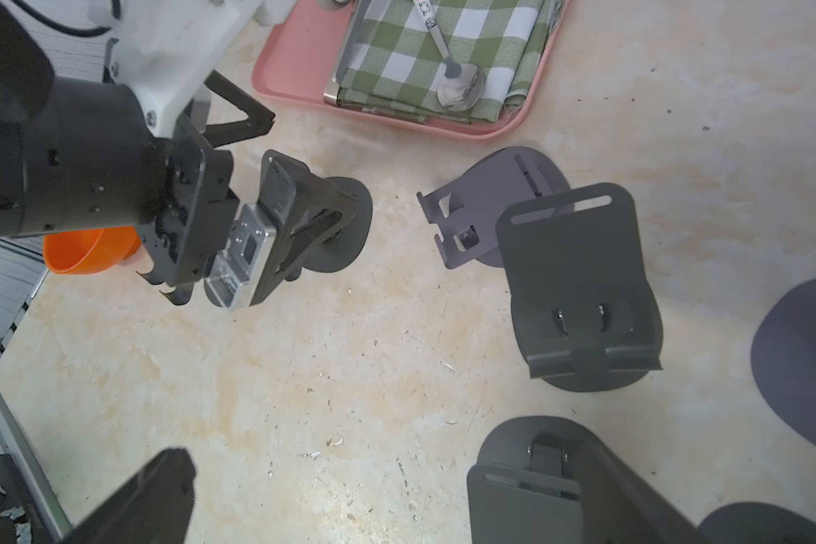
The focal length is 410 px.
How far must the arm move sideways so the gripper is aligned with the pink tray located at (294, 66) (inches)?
left 4.1 inches
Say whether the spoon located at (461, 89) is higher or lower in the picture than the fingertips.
higher
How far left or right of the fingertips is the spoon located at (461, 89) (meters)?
right 0.055 meters
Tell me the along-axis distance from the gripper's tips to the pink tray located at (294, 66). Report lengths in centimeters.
40.3 centimeters
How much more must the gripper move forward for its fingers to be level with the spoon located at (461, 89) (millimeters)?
263 millimeters
